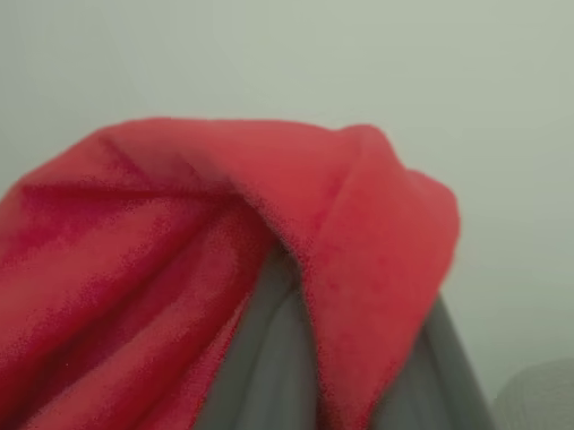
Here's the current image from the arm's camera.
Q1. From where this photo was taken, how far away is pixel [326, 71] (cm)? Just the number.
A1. 73.2

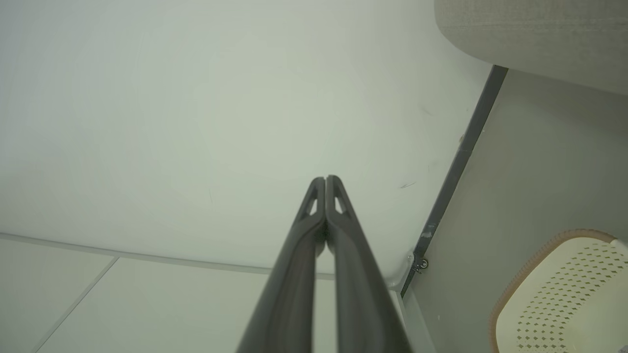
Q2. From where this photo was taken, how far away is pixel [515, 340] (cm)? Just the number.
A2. 41.8

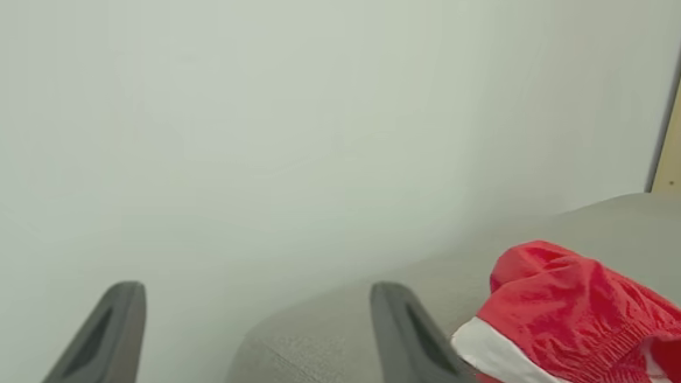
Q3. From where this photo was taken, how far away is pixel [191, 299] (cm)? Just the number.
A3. 80.7

